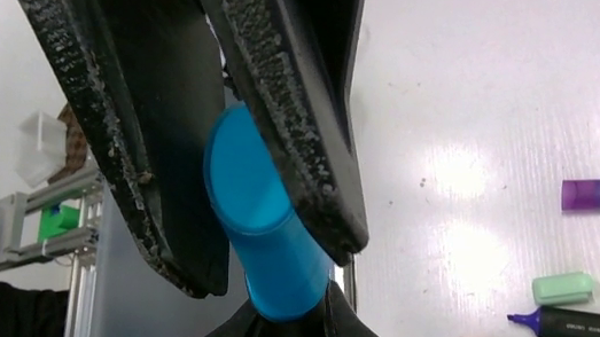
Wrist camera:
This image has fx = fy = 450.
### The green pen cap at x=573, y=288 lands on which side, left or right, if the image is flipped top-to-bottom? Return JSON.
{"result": "right"}

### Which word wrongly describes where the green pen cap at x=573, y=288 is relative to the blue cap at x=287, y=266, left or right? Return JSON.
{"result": "left"}

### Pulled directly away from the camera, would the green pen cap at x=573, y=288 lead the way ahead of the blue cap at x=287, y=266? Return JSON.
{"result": "yes"}

